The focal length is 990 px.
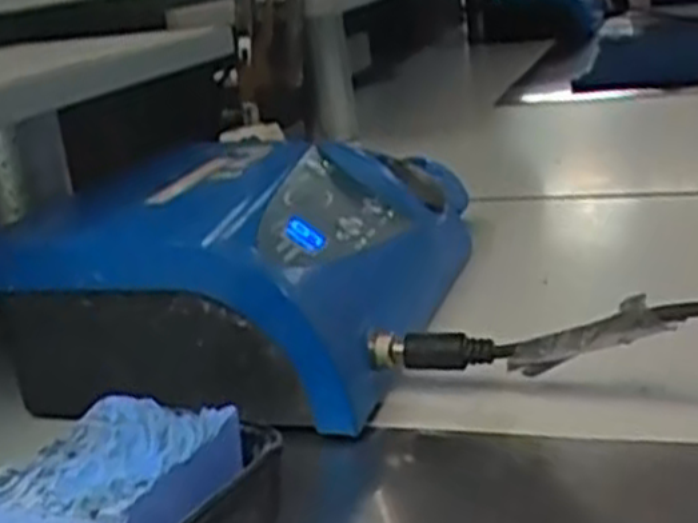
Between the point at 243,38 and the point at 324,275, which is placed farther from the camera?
the point at 243,38

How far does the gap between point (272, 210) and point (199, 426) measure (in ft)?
0.401

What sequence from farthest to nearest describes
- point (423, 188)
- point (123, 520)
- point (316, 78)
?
point (316, 78) → point (423, 188) → point (123, 520)

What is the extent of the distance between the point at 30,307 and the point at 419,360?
158 millimetres

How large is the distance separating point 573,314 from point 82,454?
22.13 inches

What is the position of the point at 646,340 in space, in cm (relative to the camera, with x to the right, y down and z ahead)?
(10.2, 2.7, 33.9)

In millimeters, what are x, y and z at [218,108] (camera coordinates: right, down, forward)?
(-99, -115, 747)

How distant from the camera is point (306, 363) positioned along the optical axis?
0.364 meters

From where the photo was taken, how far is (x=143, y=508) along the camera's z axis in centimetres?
26.7

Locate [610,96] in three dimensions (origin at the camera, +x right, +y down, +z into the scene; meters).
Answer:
(0.246, -0.155, 0.926)

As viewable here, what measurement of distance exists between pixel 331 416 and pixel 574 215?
1.155ft

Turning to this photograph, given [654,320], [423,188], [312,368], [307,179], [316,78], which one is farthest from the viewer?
[316,78]

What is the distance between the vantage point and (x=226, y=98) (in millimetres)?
753

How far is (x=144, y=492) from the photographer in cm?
26.9

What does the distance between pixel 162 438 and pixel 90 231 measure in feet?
0.414

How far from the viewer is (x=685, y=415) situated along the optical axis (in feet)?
1.161

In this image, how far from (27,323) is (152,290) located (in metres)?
0.066

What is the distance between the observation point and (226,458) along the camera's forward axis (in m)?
0.299

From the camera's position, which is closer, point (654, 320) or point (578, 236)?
point (654, 320)

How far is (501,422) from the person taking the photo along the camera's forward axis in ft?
1.212

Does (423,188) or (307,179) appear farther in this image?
(423,188)

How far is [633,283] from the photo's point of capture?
28.94 inches

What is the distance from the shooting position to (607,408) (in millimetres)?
368
